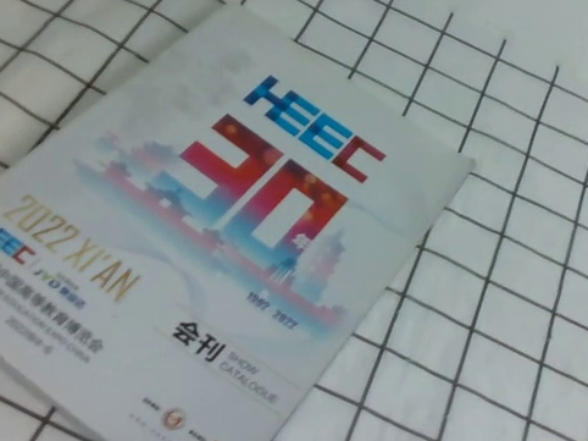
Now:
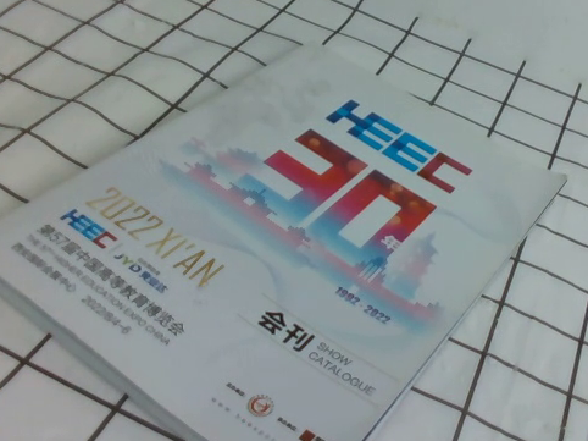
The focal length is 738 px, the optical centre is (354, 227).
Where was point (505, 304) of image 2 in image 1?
[407, 296]
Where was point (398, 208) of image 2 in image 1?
[310, 202]
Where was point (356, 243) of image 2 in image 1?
[268, 244]
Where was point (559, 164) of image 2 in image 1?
[473, 138]
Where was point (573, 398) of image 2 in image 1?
[458, 386]
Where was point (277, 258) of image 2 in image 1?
[192, 264]
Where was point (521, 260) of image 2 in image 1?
[426, 248]
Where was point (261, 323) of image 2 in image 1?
[176, 334]
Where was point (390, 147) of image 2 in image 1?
[307, 131]
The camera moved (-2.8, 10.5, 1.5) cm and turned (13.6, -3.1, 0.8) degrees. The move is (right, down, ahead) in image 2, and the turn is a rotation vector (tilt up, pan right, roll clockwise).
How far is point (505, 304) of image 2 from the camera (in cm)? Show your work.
Same point in image 1: (407, 296)
Lens distortion: small
Corrected for the turn = (407, 296) rotated by (-13.6, 3.1, -0.8) degrees = (454, 480)
Disparity in y = 480 - 304 = 176 px
Pixels from centre = 480 - 227 = 253 px
Depth = (focal length · move down - pixels from centre · move ahead) / disparity = (738 · 10.5 - 253 · 1.5) / 176 = (7749 - 379.5) / 176 = 7369.5 / 176 = 41.9 cm
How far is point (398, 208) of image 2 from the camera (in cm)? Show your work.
Same point in image 1: (310, 202)
Lens distortion: small
Corrected for the turn = (310, 202) rotated by (-13.6, 3.1, -0.8) degrees = (351, 380)
Disparity in y = 380 - 208 = 172 px
Pixels from centre = 380 - 227 = 153 px
Depth = (focal length · move down - pixels from centre · move ahead) / disparity = (738 · 10.5 - 153 · 1.5) / 172 = (7749 - 229.5) / 172 = 7519.5 / 172 = 43.7 cm
